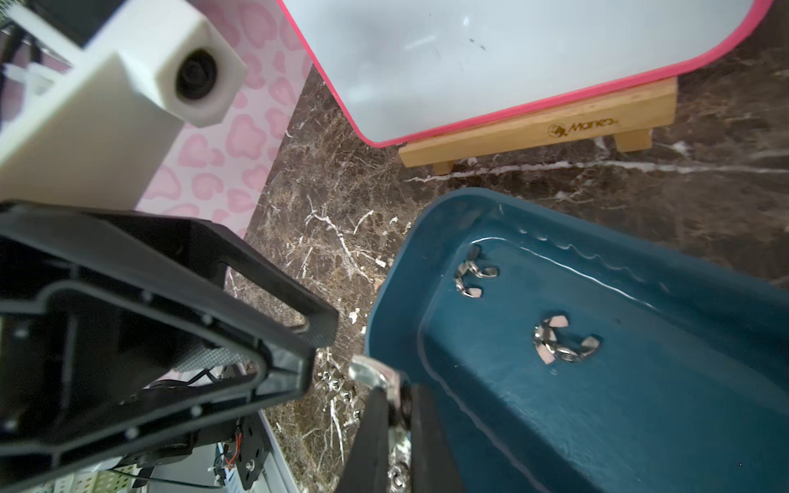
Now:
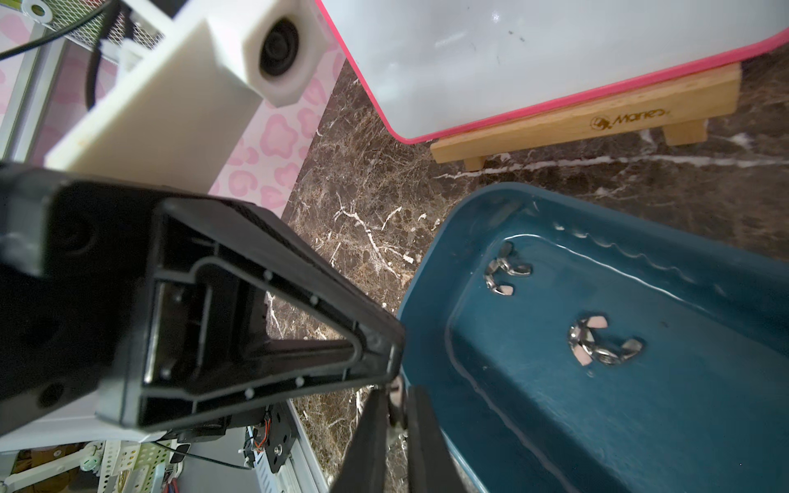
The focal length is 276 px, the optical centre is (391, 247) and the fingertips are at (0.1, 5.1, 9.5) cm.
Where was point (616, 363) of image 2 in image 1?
[576, 361]
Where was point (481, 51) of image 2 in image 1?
[444, 57]
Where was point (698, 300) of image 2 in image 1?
[647, 298]
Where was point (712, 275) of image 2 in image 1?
[658, 274]
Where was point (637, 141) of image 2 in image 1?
[592, 148]
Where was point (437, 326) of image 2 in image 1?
[410, 330]
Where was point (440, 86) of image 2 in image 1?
[407, 90]
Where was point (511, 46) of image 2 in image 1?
[472, 54]
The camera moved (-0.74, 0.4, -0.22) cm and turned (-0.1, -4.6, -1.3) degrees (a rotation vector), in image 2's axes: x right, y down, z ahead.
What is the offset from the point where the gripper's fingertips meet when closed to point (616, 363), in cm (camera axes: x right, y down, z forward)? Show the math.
Match in image 1: (576, 361)
Lens distortion: small
Without the rotation = (576, 361) rotated by (0.1, 4.6, 1.3) degrees = (607, 372)
Disparity in x = 607 - 616 = -9 px, too small to triangulate
Estimated depth ≈ 17.9 cm
Right of the camera ≈ 14.7 cm
Down from the camera ≈ 7.0 cm
From the fingertips = (right, down, depth) - fingertips = (14.7, 7.0, 17.9) - (0.1, 5.1, 9.5) = (14.6, 1.9, 8.4) cm
If I closed now, would that point be between the fingertips? no
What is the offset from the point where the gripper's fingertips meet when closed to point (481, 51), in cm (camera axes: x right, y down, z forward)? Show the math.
Match in image 1: (444, 57)
Lens distortion: small
Without the rotation = (444, 57) rotated by (0.1, 4.6, 1.3) degrees = (472, 54)
Disparity in x = 472 - 481 = -9 px, too small to triangulate
Estimated depth ≈ 20.2 cm
Right of the camera ≈ 6.6 cm
Down from the camera ≈ -13.4 cm
From the fingertips = (right, down, depth) - fingertips = (6.6, -13.4, 20.2) - (0.1, 5.1, 9.5) = (6.5, -18.5, 10.7) cm
If I closed now, would that point be between the fingertips? no
